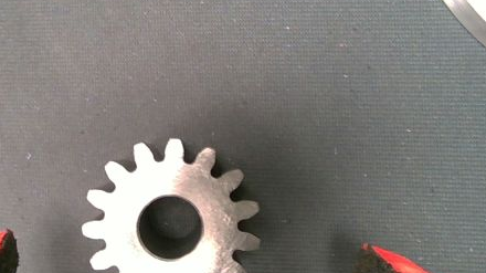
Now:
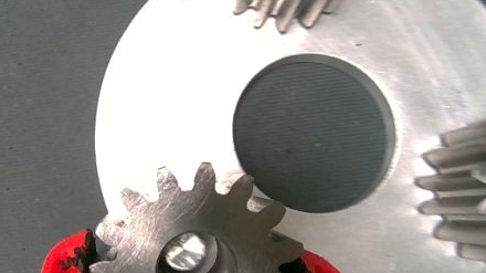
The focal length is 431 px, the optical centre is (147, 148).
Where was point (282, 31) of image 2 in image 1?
out of view
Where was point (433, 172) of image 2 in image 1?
out of view
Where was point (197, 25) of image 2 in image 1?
out of view
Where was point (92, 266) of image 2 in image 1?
on the gripper
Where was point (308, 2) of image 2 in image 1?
out of view
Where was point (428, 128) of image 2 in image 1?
out of view
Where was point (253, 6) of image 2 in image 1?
out of view
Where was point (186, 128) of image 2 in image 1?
out of view
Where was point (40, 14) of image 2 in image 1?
out of view
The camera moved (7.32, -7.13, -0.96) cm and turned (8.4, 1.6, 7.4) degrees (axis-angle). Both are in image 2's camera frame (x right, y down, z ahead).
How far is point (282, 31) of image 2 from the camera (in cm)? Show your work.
Match in image 1: out of view, so can't triangulate
Estimated depth ≈ 13.6 cm
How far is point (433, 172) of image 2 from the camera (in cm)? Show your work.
Match in image 1: out of view, so can't triangulate
Estimated depth ≈ 12.8 cm
